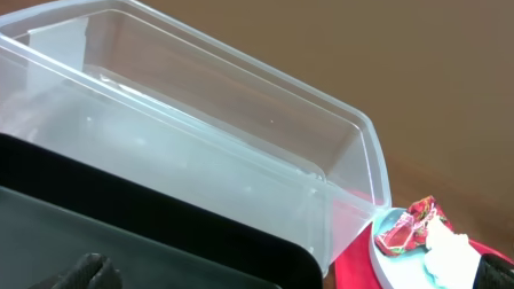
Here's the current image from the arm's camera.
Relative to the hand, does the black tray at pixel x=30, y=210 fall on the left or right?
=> left
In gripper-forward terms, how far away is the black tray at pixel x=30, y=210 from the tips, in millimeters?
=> 141
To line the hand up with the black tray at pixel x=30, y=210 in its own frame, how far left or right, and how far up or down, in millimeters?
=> left 188; down 85
